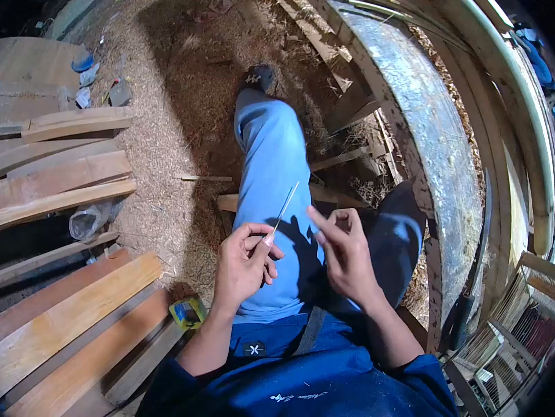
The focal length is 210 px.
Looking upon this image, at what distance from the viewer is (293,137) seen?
0.357 metres

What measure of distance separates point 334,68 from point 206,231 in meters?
0.775

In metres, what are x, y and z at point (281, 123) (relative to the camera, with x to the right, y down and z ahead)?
(0.008, -0.149, 0.353)

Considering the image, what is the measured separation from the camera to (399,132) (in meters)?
0.275

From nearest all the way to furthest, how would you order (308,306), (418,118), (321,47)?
(418,118)
(308,306)
(321,47)

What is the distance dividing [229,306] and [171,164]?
0.709m

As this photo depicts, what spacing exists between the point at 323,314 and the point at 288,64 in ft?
2.894

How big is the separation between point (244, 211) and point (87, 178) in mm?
754

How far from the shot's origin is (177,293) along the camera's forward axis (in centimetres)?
85.1

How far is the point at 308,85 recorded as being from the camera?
2.419 feet

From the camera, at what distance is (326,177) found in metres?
0.749

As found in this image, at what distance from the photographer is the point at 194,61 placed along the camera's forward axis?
77.8 cm

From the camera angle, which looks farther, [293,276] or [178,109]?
[178,109]

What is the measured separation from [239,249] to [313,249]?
0.149 meters

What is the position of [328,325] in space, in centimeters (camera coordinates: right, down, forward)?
(9.0, 19.7, 31.5)

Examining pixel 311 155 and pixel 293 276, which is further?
pixel 311 155

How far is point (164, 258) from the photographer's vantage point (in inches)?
32.15

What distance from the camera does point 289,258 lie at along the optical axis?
0.340 meters

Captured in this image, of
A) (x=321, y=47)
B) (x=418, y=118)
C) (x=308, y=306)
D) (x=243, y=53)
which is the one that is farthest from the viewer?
(x=243, y=53)

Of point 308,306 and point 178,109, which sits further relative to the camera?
point 178,109

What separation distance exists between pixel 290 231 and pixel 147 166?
2.486ft

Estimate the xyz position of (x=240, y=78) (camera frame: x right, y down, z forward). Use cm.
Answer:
(-14.3, -54.2, 76.1)

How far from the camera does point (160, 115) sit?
2.554 feet
